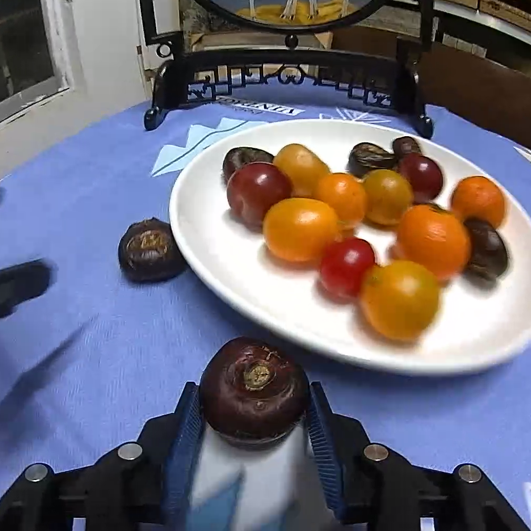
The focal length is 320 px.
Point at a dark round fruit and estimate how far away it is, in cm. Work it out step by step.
Pixel: (253, 393)
Endpoints: (210, 360), (292, 426)
Size in pixels = √((292 - 210)² + (426 - 360)²) = 105 px
Physical size ≈ 3.9 cm
Distance from the camera = focal length × physical size / size in pixels = 320 × 3.9 / 105 = 11.9 cm
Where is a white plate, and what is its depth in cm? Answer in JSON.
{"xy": [478, 329], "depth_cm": 14.1}
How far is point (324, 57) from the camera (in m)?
0.34
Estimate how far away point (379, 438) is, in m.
0.12
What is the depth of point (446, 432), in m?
0.12
